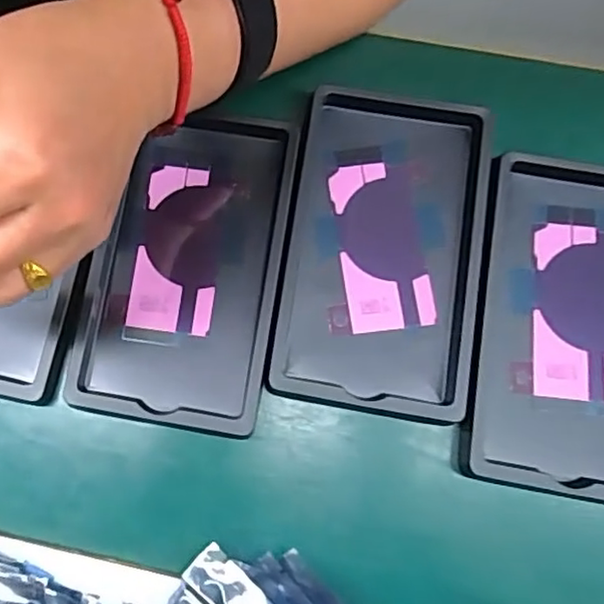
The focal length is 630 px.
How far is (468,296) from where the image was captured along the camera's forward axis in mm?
320

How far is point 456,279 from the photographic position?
0.328 metres

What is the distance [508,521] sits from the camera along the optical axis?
12.71 inches

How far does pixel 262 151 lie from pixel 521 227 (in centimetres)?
13.5

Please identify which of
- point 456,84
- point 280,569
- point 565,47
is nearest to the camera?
point 280,569

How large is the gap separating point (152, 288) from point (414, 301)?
130 millimetres

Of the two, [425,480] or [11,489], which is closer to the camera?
[11,489]

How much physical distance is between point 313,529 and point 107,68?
22.4 cm

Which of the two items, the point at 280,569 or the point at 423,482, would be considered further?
the point at 423,482

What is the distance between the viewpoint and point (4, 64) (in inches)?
7.49

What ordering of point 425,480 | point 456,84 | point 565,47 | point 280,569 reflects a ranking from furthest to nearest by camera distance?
point 565,47, point 456,84, point 425,480, point 280,569

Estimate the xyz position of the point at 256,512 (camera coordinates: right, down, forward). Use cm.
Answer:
(-2.3, 10.0, 30.2)

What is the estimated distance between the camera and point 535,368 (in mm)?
328

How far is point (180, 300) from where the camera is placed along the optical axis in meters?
0.313

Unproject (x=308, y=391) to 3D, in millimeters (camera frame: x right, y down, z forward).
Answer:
(1, 43, 305)

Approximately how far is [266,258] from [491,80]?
0.153 meters

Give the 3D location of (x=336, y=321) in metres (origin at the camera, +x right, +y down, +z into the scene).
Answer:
(0.015, 0.010, 0.320)

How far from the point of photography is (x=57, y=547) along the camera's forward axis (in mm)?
284

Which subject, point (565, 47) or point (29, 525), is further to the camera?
point (565, 47)

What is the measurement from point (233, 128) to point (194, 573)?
0.713 feet

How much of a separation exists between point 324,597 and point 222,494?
0.064 metres

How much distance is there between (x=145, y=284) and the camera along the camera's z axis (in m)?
0.312

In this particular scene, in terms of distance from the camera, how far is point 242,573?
27.3 centimetres
